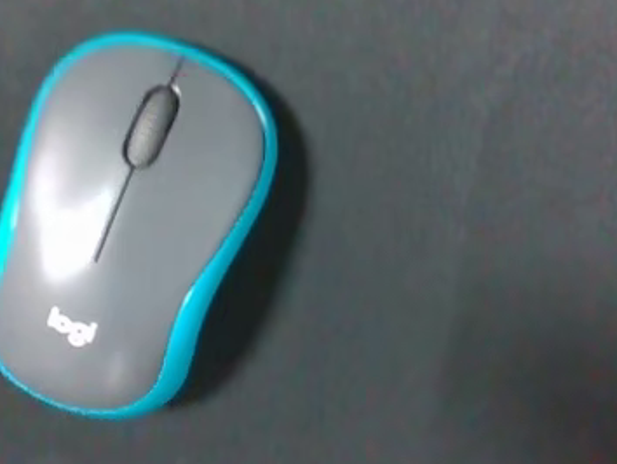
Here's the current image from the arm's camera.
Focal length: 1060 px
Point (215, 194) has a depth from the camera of 24.0 cm.
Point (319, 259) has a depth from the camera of 27.3 cm.
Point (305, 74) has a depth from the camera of 26.3 cm.
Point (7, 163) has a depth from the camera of 27.2 cm.
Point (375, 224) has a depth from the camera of 27.0 cm.
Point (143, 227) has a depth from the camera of 23.6 cm.
